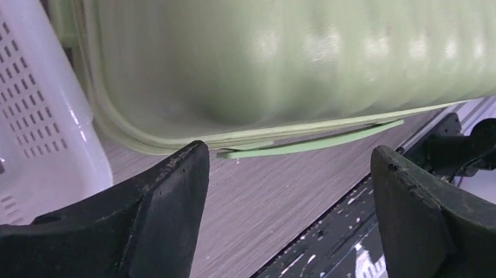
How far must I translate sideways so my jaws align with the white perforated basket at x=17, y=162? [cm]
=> Best guess: 20 cm left.
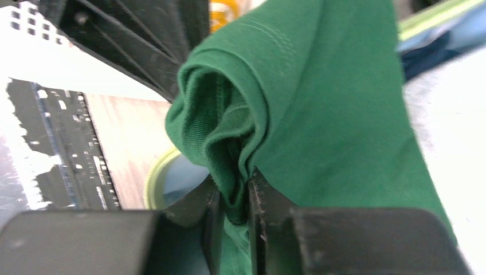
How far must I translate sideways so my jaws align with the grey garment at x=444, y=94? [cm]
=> Best guess: 19 cm right.
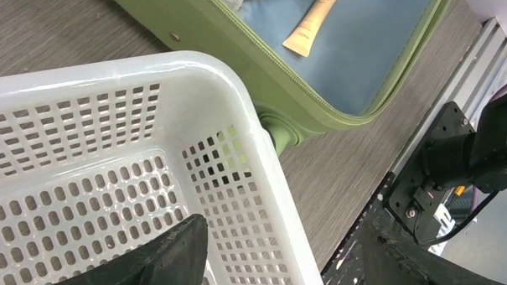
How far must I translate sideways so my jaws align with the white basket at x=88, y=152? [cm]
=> Best guess: 15 cm left.
